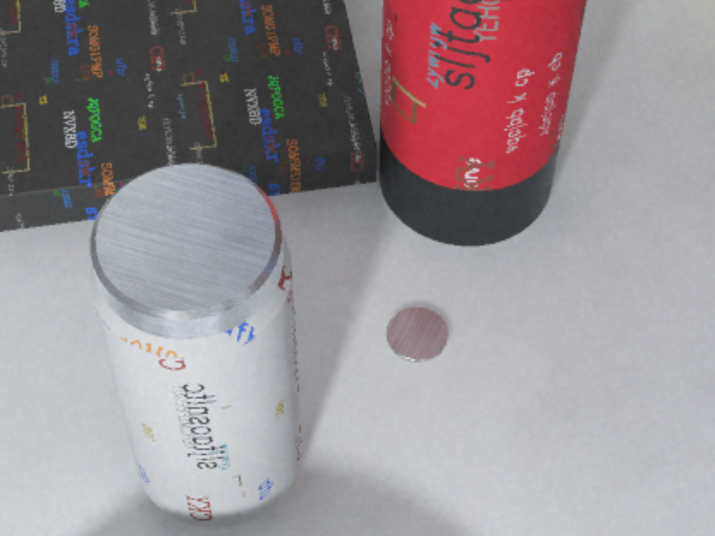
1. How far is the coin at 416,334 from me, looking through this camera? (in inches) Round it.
24 in
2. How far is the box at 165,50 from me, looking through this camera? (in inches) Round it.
27 in
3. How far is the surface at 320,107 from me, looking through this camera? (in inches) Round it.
26 in
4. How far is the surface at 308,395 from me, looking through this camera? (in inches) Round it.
24 in
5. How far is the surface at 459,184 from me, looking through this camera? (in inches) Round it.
24 in
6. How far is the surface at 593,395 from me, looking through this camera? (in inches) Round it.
24 in
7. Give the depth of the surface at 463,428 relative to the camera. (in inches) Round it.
24 in
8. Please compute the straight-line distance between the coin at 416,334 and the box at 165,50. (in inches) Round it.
7 in
